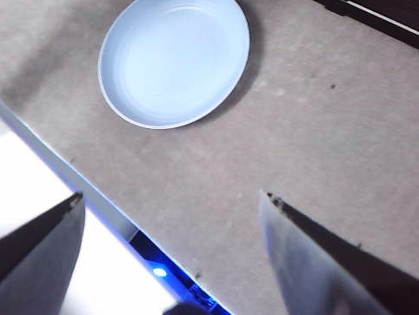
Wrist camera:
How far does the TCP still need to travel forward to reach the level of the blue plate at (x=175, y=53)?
39.3 cm
